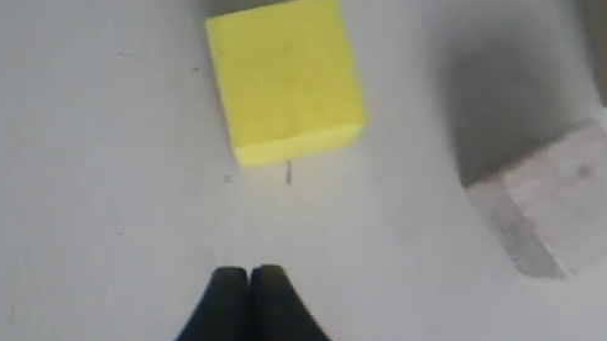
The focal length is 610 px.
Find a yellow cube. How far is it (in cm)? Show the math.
Position in the image: (286, 79)
Opposite edges: (222, 98), (355, 68)
Apparent size = √((355 − 222)² + (98 − 68)²) = 136 px
Actual size ≈ 6.0 cm
Distance from the camera = focal length × actual size ÷ apparent size = 610 × 6.0 ÷ 136 = 26.9 cm
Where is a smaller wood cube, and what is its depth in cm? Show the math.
Position in the image: (565, 197)
Opposite edges: (535, 152), (596, 262)
Apparent size = √((596 − 535)² + (262 − 152)²) = 126 px
Actual size ≈ 5.1 cm
Distance from the camera = focal length × actual size ÷ apparent size = 610 × 5.1 ÷ 126 = 24.7 cm
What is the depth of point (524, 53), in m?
0.326
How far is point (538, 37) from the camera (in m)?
0.328
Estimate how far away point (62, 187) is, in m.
0.326
